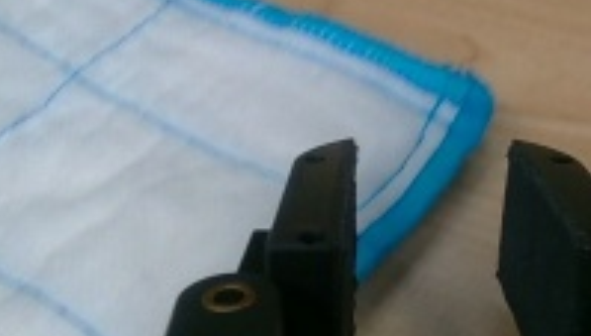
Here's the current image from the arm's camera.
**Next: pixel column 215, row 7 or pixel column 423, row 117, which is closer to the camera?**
Going with pixel column 423, row 117.

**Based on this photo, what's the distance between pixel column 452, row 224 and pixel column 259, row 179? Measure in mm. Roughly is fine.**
The distance is about 40 mm.

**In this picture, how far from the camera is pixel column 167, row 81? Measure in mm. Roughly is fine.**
Roughly 164 mm.

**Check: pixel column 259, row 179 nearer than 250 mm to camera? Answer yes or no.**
Yes.

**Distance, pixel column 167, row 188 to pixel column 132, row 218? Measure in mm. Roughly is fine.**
I get 10 mm.

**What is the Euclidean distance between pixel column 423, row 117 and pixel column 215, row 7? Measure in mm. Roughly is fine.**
Looks like 71 mm.

